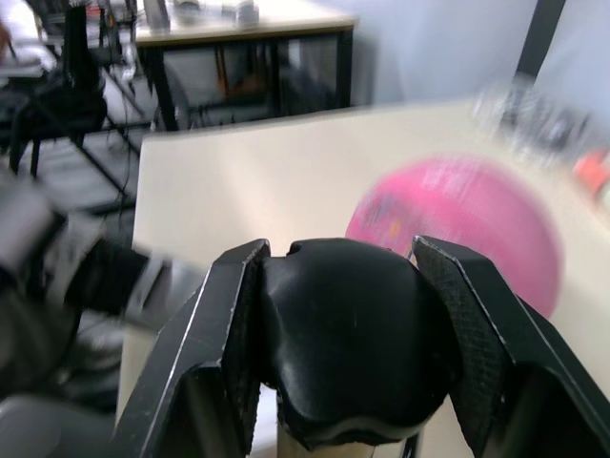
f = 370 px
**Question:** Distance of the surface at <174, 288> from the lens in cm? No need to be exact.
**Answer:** 29 cm

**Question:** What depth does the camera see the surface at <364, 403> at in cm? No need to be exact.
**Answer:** 6 cm

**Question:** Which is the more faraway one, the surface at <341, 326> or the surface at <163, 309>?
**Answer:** The surface at <163, 309>

